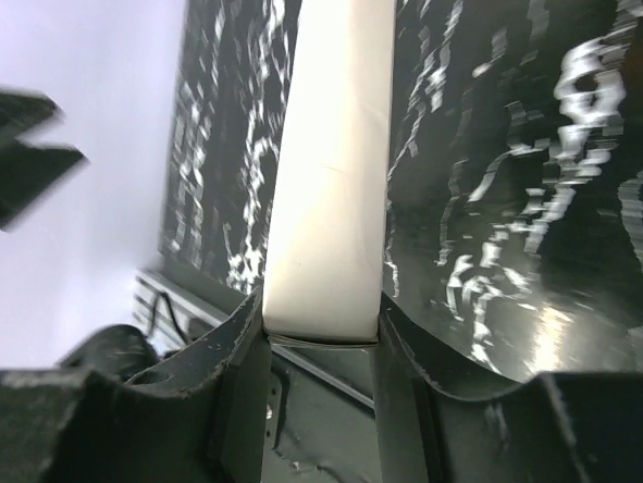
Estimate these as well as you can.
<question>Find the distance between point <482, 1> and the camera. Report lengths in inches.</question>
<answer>approx. 10.0 in</answer>
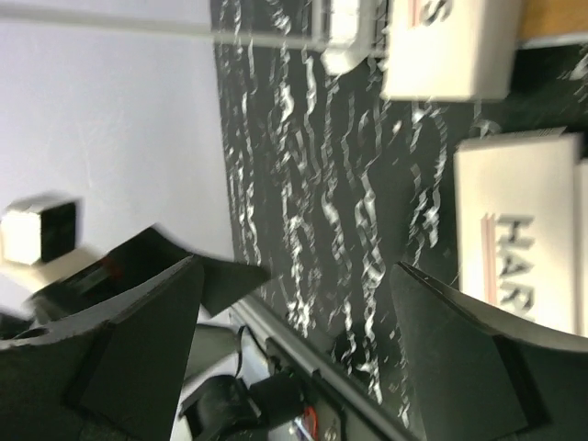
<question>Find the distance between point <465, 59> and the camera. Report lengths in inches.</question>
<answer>approx. 6.4 in</answer>
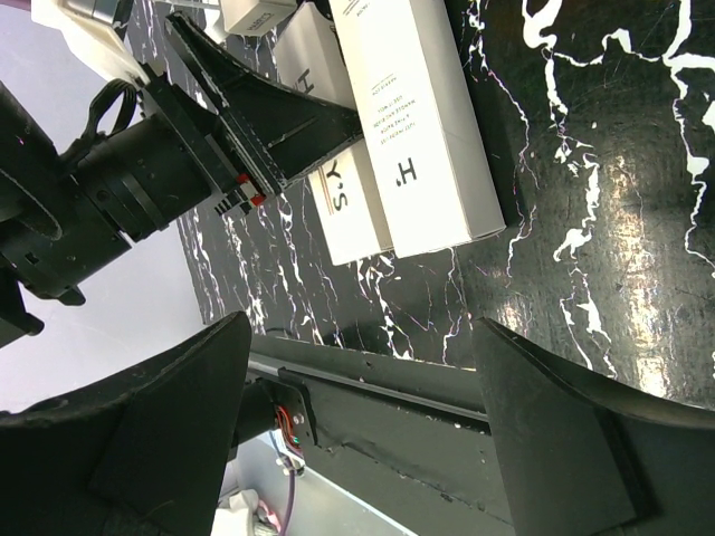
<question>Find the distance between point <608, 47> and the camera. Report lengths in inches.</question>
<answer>approx. 7.1 in</answer>
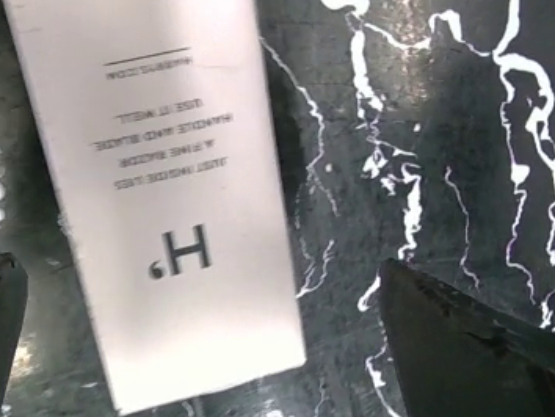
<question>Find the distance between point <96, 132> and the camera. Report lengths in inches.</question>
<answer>approx. 5.6 in</answer>
